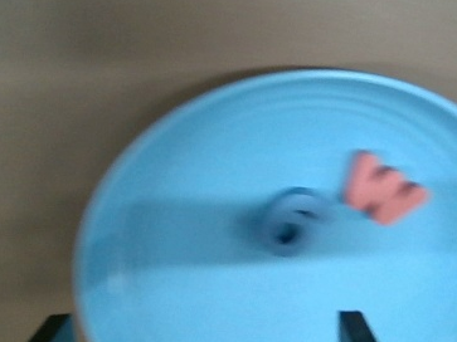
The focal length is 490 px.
camera range to the blue plate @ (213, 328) ... 234 mm
